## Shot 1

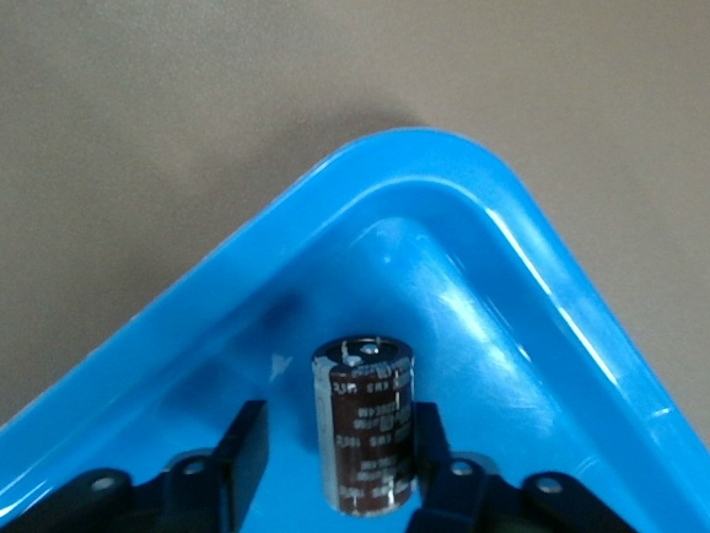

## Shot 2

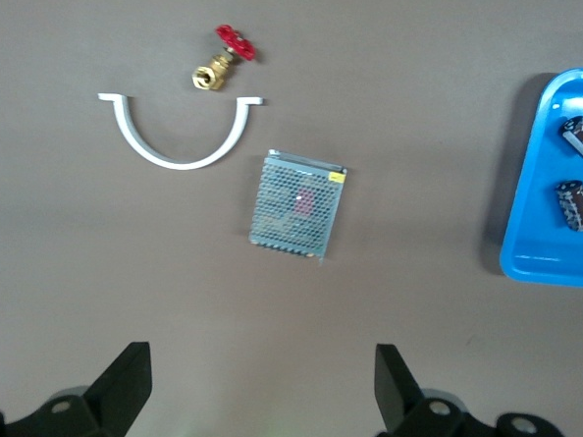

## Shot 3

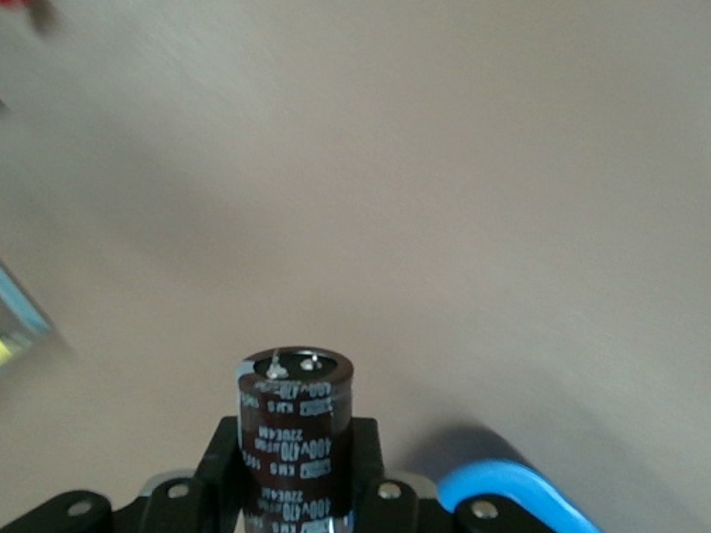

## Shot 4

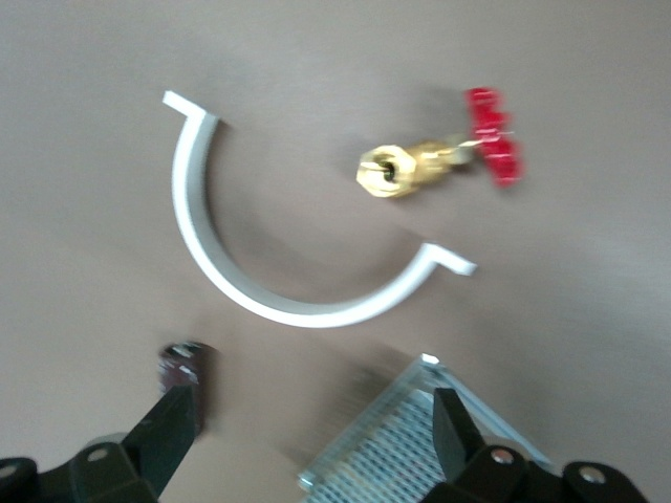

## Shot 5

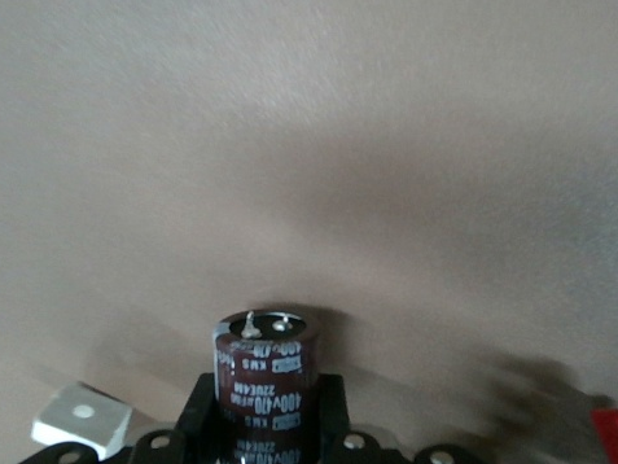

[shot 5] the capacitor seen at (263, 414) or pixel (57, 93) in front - The capacitor seen at (263, 414)
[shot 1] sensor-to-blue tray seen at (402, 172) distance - 11.5 centimeters
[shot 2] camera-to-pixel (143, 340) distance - 58.5 centimeters
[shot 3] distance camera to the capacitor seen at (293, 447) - 13.1 centimeters
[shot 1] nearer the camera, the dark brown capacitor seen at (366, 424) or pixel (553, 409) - The dark brown capacitor seen at (366, 424)
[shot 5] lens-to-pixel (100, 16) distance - 15.5 centimeters
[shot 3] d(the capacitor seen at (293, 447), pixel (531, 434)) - 23.0 centimeters
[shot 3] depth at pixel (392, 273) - 30.9 centimeters
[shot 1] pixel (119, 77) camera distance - 13.6 centimeters
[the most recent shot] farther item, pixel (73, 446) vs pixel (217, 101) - Pixel (217, 101)
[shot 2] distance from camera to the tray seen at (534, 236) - 51.5 centimeters
